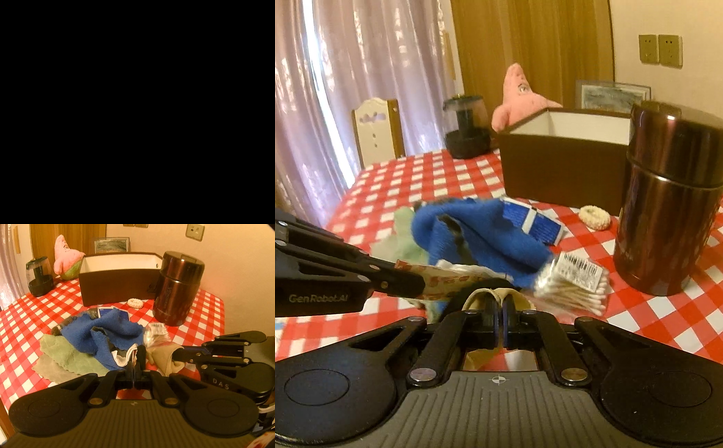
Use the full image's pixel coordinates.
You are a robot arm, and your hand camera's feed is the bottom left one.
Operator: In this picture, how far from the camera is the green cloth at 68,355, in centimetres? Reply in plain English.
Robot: Relative to the camera, the green cloth at 68,355 sits at a depth of 24.1 centimetres.
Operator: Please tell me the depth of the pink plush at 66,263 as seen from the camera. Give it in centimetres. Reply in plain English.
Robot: The pink plush at 66,263 has a depth from the camera of 44.6 centimetres.
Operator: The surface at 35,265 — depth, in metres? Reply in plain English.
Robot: Along the camera's viewing axis, the surface at 35,265 is 0.339 metres out.
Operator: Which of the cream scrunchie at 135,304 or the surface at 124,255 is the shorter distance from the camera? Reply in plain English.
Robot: Between the cream scrunchie at 135,304 and the surface at 124,255, the one more in the foreground is the cream scrunchie at 135,304.
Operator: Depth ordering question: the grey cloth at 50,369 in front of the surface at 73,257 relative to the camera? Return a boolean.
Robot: True
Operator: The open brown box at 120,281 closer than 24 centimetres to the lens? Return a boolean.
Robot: False
